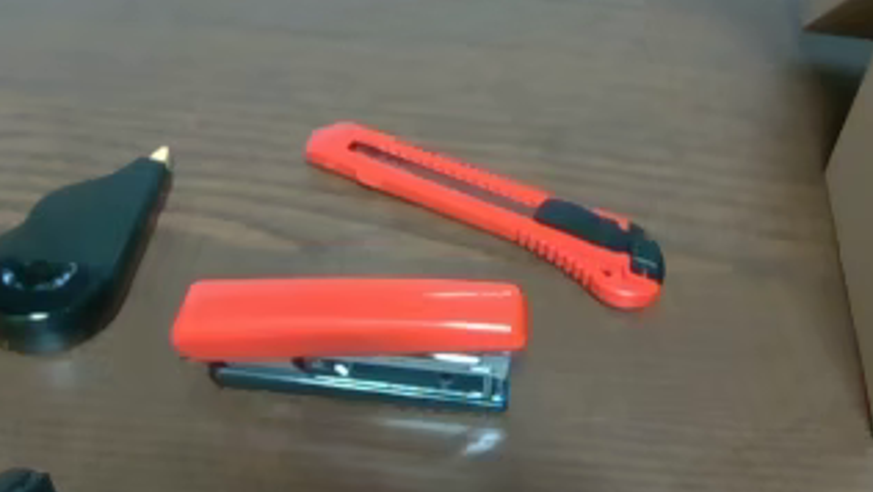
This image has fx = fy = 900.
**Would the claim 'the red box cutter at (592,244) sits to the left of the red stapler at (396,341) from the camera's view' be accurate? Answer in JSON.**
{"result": "no"}

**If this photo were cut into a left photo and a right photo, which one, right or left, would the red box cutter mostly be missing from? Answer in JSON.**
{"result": "left"}

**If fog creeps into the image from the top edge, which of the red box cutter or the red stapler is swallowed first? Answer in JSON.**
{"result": "the red box cutter"}

